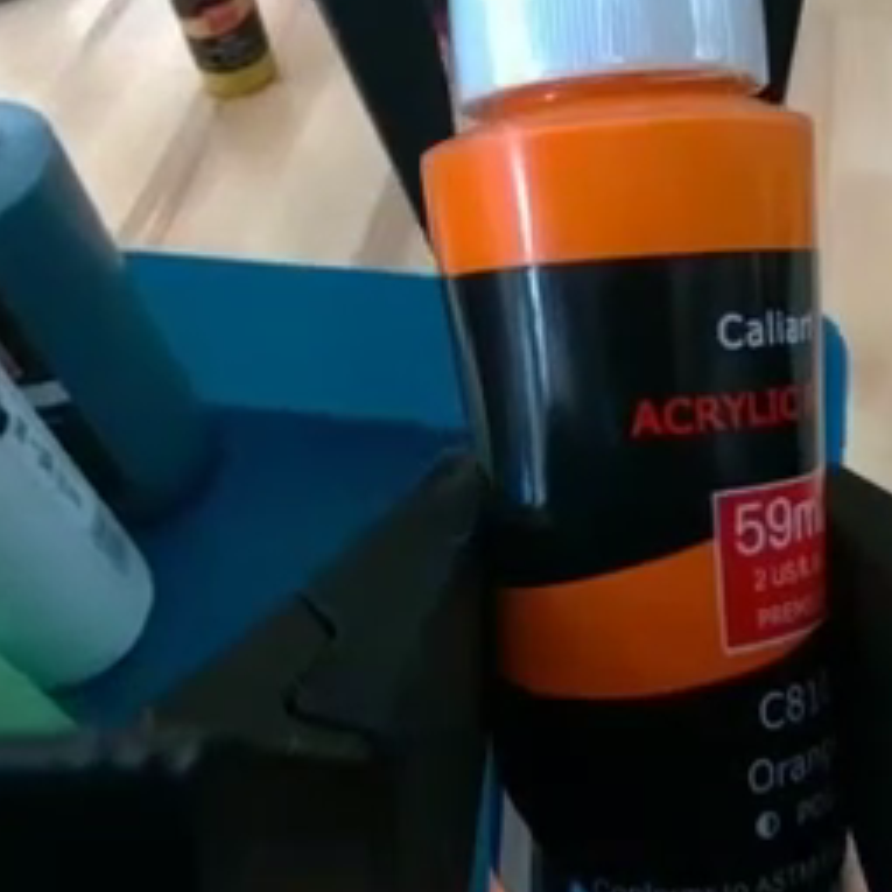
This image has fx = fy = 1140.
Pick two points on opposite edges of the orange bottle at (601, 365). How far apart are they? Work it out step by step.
Physical size: about 2.8 cm
Opposite edges: (464, 371), (817, 356)
Size in pixels = sqrt((817 - 464)^2 + (371 - 356)^2) = 353 px
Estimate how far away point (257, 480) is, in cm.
36.8
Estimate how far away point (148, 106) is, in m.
0.501
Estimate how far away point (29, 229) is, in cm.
27.2
